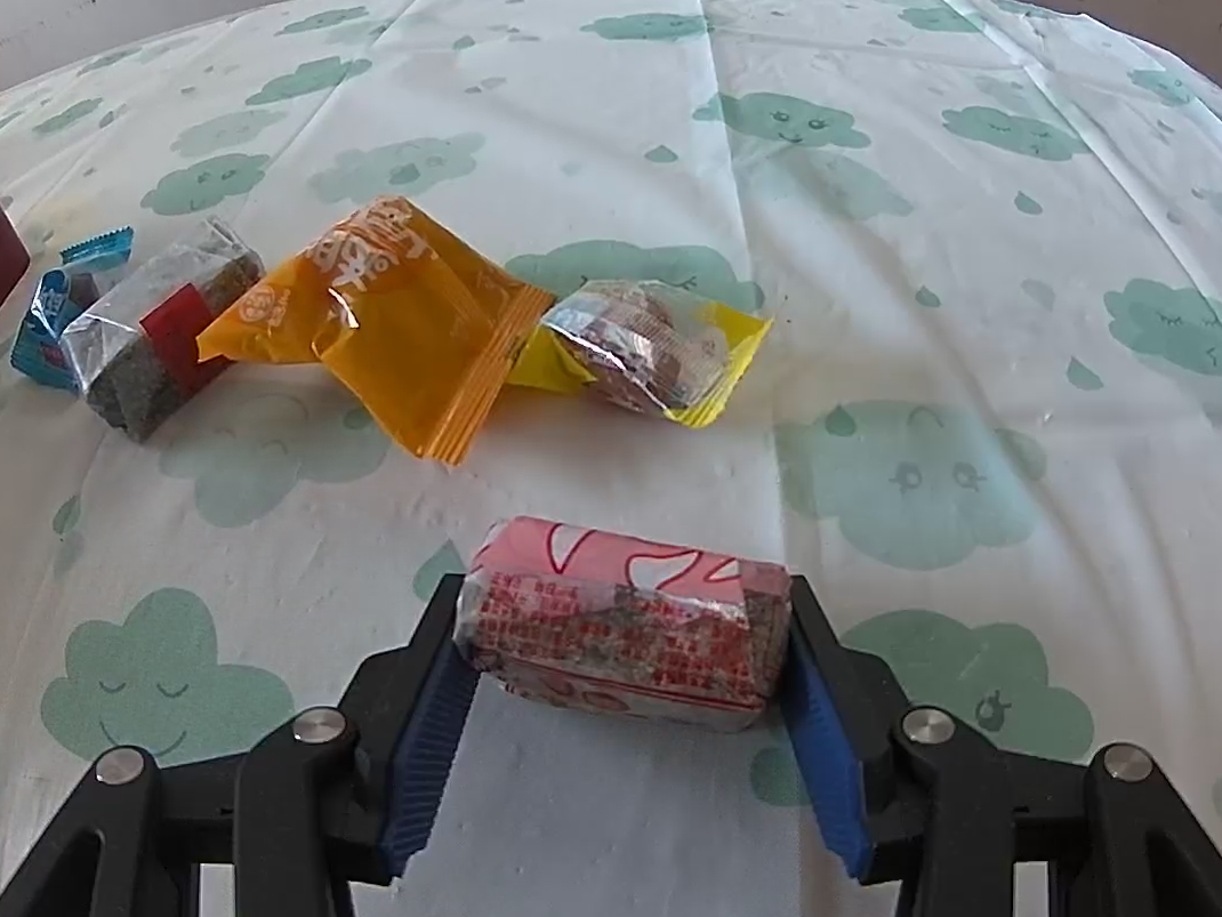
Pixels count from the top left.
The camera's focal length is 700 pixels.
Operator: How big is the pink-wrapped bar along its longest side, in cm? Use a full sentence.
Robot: From one end to the other, the pink-wrapped bar is roughly 4.8 cm.
